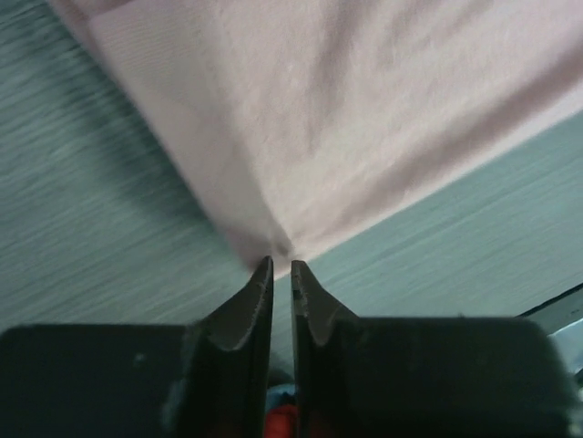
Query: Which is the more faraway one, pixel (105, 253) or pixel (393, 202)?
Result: Pixel (393, 202)
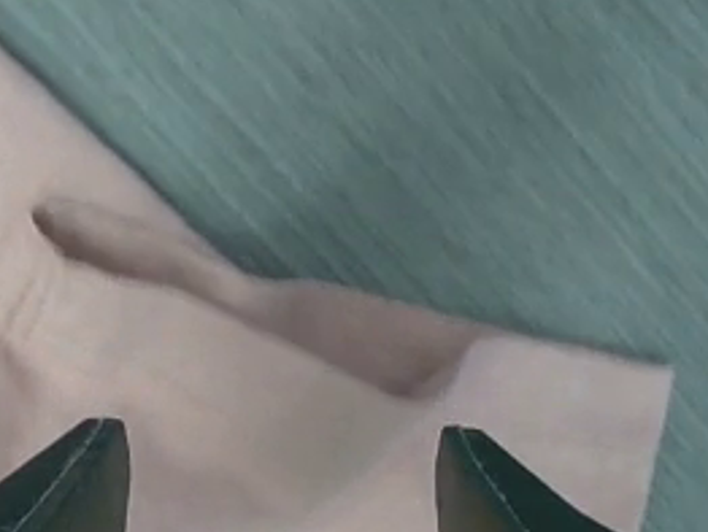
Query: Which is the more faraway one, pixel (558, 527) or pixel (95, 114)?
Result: Pixel (95, 114)
